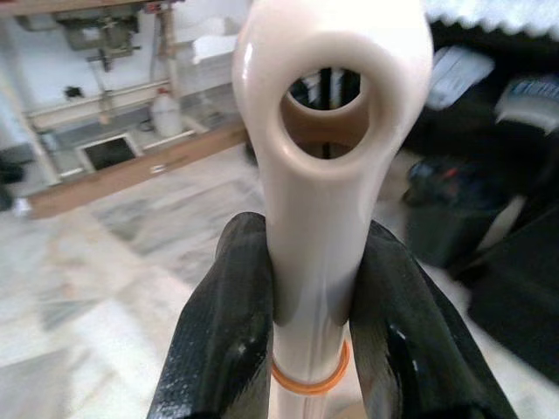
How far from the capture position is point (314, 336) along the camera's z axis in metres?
0.084

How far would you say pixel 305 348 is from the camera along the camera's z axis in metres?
0.088

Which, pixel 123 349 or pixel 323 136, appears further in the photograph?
pixel 123 349

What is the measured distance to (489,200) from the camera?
0.965 metres

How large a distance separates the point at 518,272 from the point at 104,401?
3.292ft

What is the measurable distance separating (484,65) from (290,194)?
123.8 cm

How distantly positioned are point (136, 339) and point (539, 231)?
1.068 m

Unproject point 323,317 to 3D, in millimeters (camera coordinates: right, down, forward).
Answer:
(9, 24, 80)

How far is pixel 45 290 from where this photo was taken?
3.450 feet

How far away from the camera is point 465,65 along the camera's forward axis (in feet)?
3.446

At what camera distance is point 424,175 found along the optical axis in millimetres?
1027

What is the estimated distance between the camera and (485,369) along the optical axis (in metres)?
0.062

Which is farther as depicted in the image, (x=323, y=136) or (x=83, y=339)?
(x=83, y=339)

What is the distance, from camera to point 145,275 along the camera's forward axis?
108.9 cm

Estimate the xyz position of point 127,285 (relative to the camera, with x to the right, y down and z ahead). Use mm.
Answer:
(-472, 231, 1060)

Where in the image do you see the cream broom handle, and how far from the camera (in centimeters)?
[318,218], 6.3 centimeters

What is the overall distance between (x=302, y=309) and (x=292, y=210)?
0.029 m
